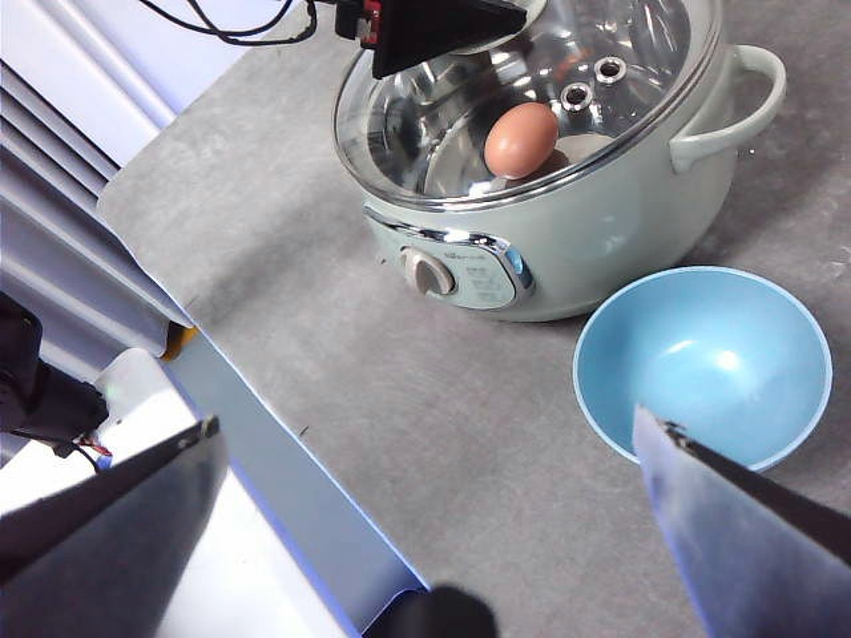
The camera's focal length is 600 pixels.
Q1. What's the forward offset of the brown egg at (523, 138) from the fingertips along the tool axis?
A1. 30.1 cm

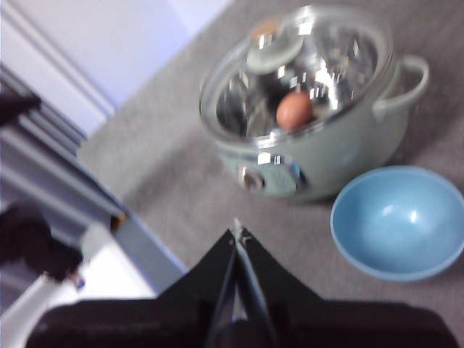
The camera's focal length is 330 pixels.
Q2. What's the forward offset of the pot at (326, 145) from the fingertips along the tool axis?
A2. 20.3 cm

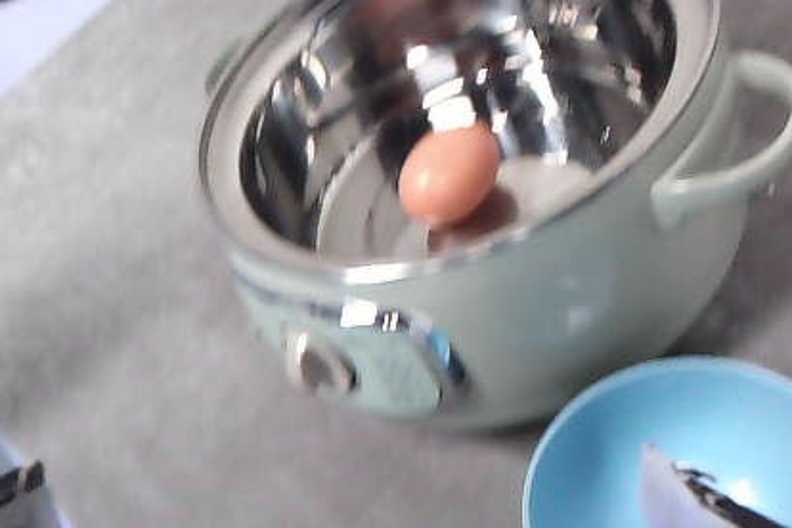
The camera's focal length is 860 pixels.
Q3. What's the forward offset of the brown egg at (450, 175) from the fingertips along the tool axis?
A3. 30.0 cm

